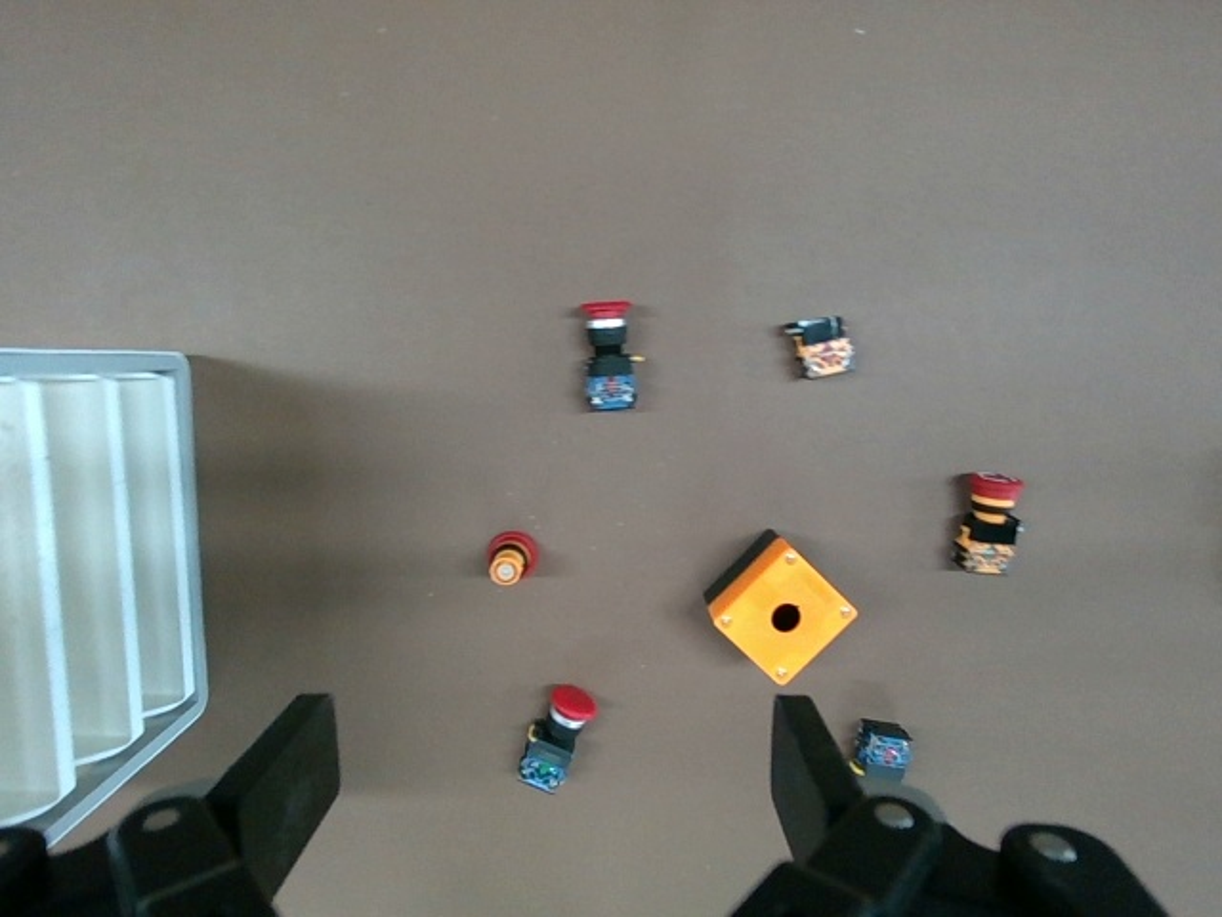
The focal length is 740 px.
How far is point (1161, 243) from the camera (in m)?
0.554
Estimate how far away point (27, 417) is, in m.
0.401
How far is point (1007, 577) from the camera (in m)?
0.591
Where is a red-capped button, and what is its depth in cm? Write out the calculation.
Pixel: (569, 702)
Opposite edges: (552, 693), (595, 714)
Span in pixels = sqrt((595 - 552)^2 + (714 - 693)^2) = 48 px
Physical span ≈ 3.7 cm
Depth = focal length * physical span / span in pixels = 740 * 3.7 / 48 = 57.0 cm
